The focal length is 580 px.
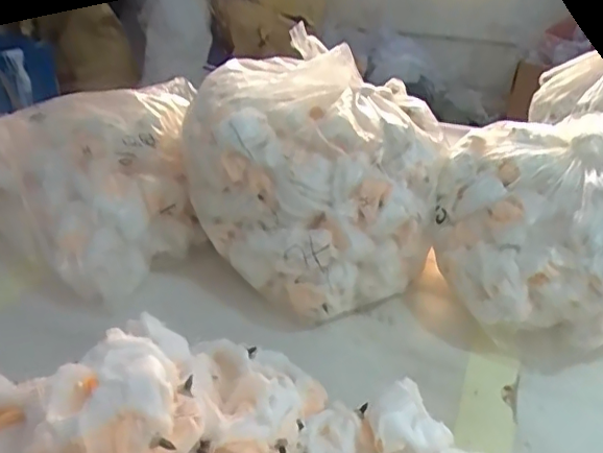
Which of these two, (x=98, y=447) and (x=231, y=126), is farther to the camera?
(x=231, y=126)

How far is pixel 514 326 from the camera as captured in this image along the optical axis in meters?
0.495

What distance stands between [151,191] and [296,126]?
0.528ft

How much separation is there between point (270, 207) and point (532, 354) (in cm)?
25.8

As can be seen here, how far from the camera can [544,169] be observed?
539mm

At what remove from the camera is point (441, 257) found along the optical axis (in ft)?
1.822

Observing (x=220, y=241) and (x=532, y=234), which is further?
(x=220, y=241)

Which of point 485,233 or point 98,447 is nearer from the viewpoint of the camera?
point 98,447

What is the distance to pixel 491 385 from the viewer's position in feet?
1.600

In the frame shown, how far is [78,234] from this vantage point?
540 millimetres

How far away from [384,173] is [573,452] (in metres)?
0.260

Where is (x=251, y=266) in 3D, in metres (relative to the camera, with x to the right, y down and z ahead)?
(-0.046, 0.037, 0.543)

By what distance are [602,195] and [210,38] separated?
209.6 centimetres

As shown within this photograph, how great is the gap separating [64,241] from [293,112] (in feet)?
0.808

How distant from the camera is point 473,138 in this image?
1.879ft

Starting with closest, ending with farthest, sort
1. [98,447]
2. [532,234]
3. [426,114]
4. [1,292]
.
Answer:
[98,447]
[532,234]
[1,292]
[426,114]

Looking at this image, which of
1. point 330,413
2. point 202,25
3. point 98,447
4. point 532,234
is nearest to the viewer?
point 98,447

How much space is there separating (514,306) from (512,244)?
52mm

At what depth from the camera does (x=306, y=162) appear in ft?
1.689

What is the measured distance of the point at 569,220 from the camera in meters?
0.493

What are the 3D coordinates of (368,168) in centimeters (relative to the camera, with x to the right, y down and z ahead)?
(5.9, -5.1, 51.2)

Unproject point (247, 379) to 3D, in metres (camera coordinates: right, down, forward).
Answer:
(-0.031, 0.089, 0.342)

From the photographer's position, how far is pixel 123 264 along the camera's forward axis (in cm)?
53.6
